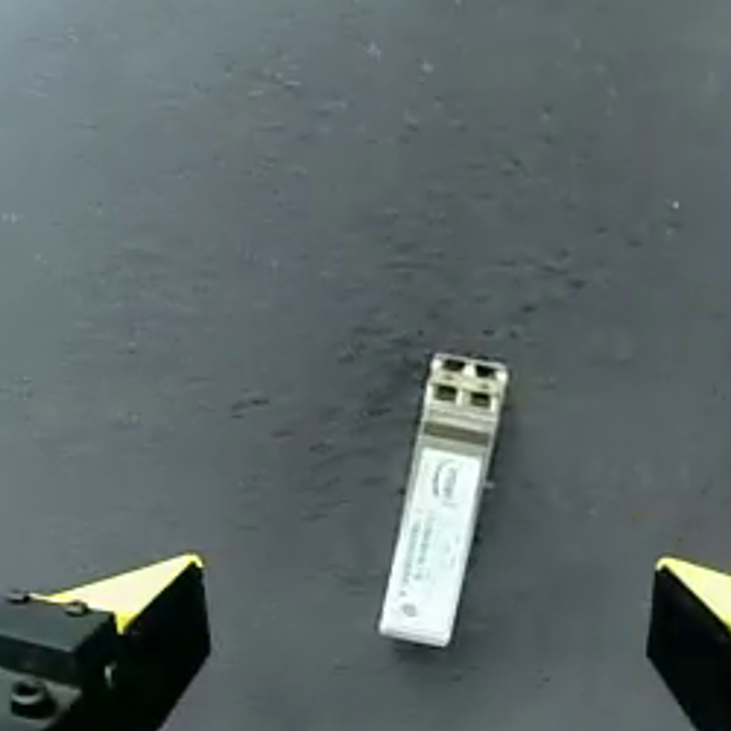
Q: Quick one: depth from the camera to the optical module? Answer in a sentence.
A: The optical module sits about 4 inches away.
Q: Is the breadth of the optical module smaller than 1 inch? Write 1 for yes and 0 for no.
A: 1
